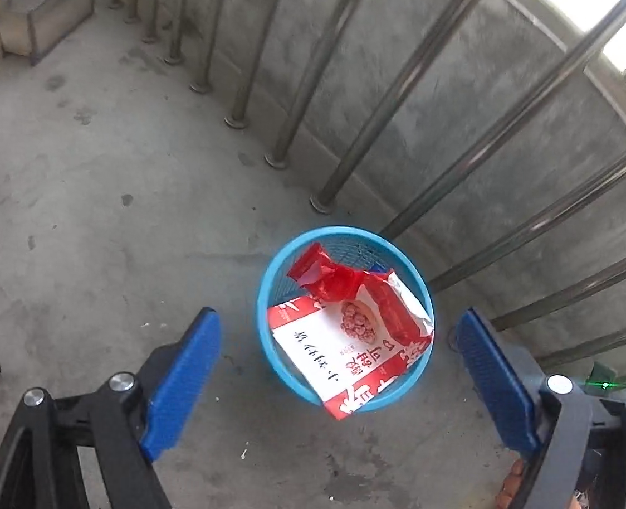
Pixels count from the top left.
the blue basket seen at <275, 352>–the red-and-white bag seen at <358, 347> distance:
11.3 cm.
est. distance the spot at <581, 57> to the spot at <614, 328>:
56.5 cm.
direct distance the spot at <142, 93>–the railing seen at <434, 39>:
70.0 cm.
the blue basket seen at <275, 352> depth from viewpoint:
38.9 cm.
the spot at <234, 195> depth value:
69.4 cm.
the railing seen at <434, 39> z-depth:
33.7 cm.
